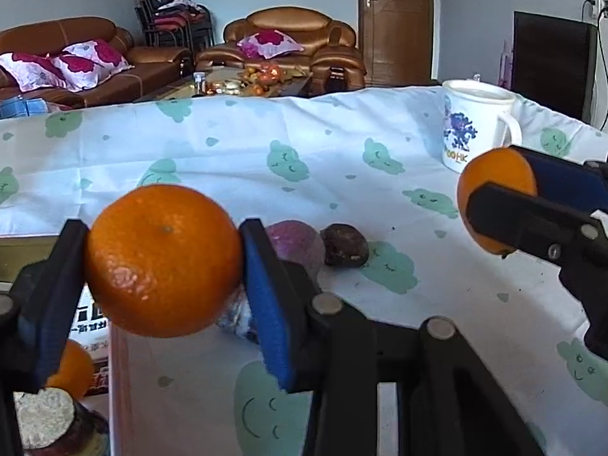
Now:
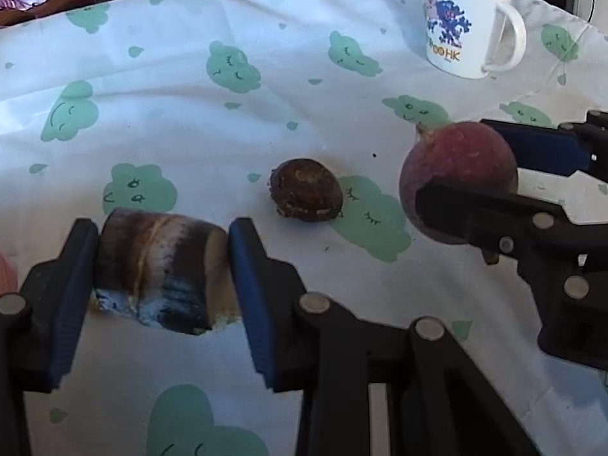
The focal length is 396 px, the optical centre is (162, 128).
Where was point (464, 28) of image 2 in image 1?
[471, 135]
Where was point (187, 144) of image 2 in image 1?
[254, 214]
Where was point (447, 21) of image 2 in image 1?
[459, 130]
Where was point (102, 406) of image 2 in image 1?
[199, 375]
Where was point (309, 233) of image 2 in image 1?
[344, 274]
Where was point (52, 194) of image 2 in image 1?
hidden
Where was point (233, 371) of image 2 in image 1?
hidden
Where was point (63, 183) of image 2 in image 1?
hidden
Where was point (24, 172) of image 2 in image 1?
hidden
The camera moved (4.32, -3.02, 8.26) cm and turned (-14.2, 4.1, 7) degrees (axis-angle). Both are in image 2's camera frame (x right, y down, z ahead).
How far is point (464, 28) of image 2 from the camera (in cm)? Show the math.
Same point in image 1: (471, 135)
Lens distortion: too large to triangulate
Estimated depth: about 27.0 cm
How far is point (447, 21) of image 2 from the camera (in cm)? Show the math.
Same point in image 1: (459, 130)
Lens distortion: too large to triangulate
Estimated depth: about 28.1 cm
